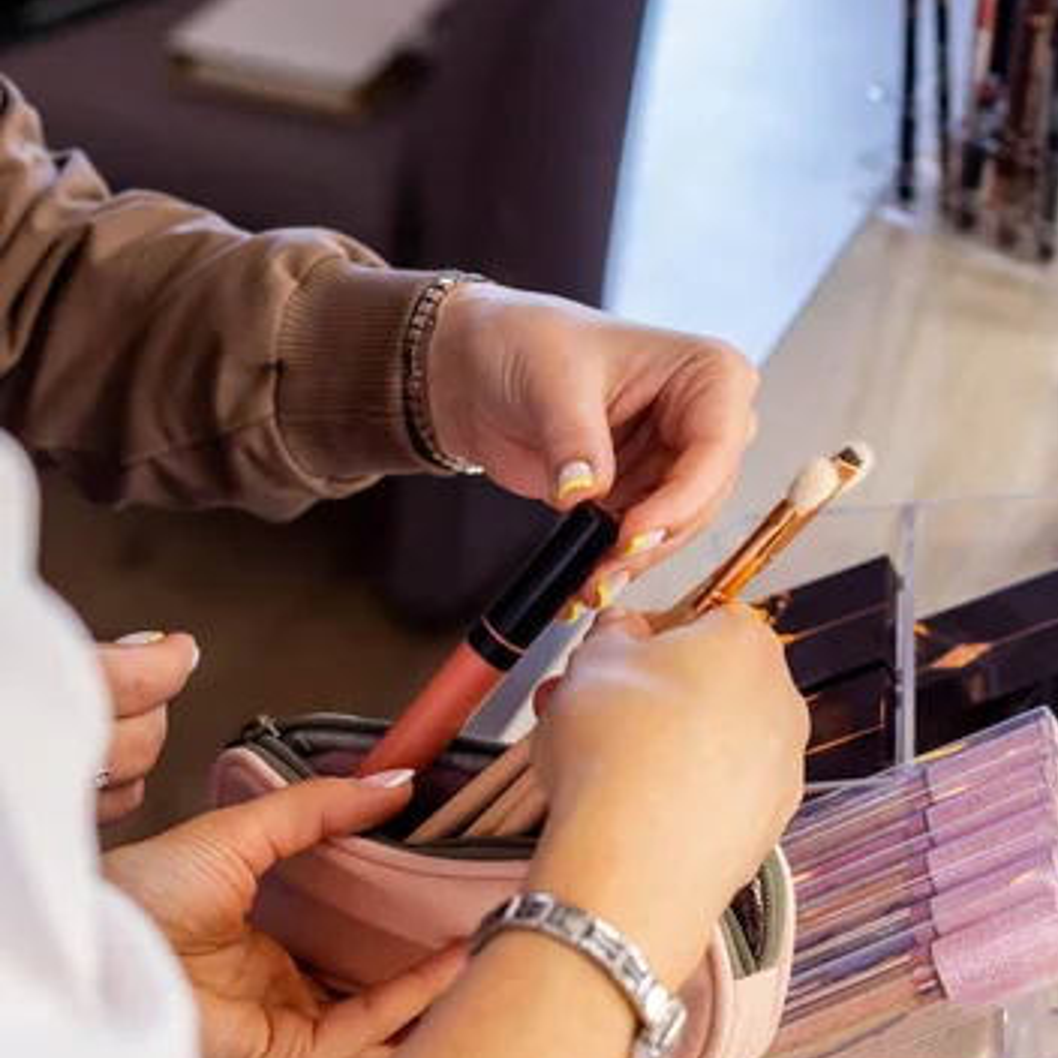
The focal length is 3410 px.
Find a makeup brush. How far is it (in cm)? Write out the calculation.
Location: (689, 608)
Endpoints: (443, 834), (867, 446)
Apparent span = sqrt((867 - 443)**2 + (834 - 446)**2) = 575 px
Real span ~ 15.8 cm
Depth = focal length * real span / apparent span = 3410 * 15.8 / 575 = 93.7 cm
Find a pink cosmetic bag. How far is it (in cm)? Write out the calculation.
Location: (464, 879)
Endpoints: (211, 795), (776, 1005)
Apparent span = sqrt((776 - 211)**2 + (1005 - 795)**2) = 603 px
Real span ~ 17.1 cm
Depth = focal length * real span / apparent span = 3410 * 17.1 / 603 = 96.7 cm
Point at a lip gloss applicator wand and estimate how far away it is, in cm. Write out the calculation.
Location: (497, 641)
Endpoints: (365, 776), (605, 512)
Apparent span = sqrt((605 - 365)**2 + (776 - 512)**2) = 357 px
Real span ~ 10.1 cm
Depth = focal length * real span / apparent span = 3410 * 10.1 / 357 = 96.5 cm
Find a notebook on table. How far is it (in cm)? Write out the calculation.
Location: (311, 28)
Endpoints: (169, 55), (446, 4)
Apparent span = sqrt((446 - 169)**2 + (55 - 4)**2) = 282 px
Real span ~ 16.4 cm
Depth = focal length * real span / apparent span = 3410 * 16.4 / 282 = 198.3 cm
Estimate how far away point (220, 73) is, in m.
1.964
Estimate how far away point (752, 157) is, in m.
2.744
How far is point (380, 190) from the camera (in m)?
1.871
